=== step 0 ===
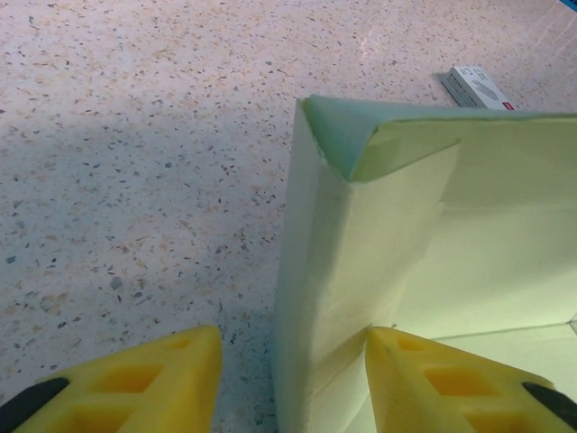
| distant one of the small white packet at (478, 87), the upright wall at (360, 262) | The small white packet. |
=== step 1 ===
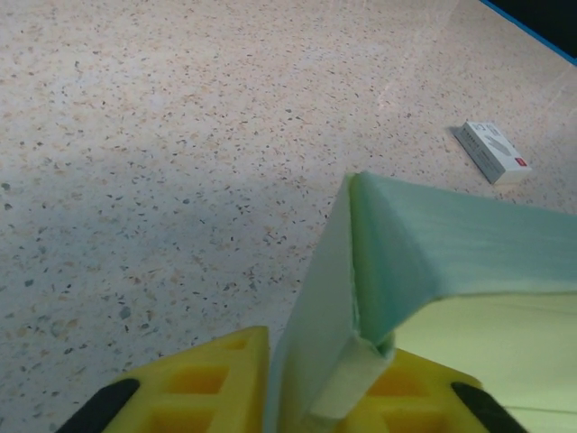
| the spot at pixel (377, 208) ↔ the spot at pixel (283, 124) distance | 7.1 in. |
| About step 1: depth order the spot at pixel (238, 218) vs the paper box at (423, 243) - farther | The spot at pixel (238, 218). |
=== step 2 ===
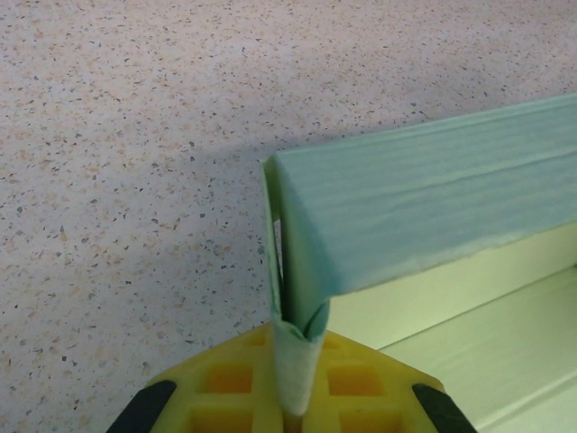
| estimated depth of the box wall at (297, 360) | 2.2 in. |
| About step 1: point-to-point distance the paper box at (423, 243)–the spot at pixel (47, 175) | 7.0 in. |
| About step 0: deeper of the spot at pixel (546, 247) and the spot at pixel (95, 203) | The spot at pixel (95, 203). |
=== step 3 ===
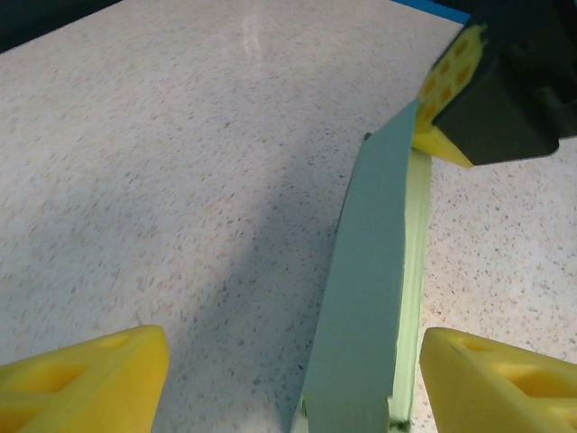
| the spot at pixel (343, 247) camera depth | 6.5 in. |
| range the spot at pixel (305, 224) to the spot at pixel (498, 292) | 6.2 in. |
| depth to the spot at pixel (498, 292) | 10.5 in. |
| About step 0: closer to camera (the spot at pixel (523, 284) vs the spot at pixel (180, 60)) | The spot at pixel (523, 284). |
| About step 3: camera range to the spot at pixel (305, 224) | 11.5 in. |
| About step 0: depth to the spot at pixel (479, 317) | 5.6 in. |
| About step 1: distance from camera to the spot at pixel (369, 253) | 2.6 in. |
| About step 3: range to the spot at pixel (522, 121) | 5.9 in. |
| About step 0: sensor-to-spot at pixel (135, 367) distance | 2.8 in. |
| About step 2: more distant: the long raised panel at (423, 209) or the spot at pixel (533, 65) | The spot at pixel (533, 65). |
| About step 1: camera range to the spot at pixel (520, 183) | 10.9 in. |
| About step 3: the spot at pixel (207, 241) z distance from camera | 10.9 in. |
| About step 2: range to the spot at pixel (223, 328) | 6.7 in. |
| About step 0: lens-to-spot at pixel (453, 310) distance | 5.1 in. |
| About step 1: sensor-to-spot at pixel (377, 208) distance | 2.8 in. |
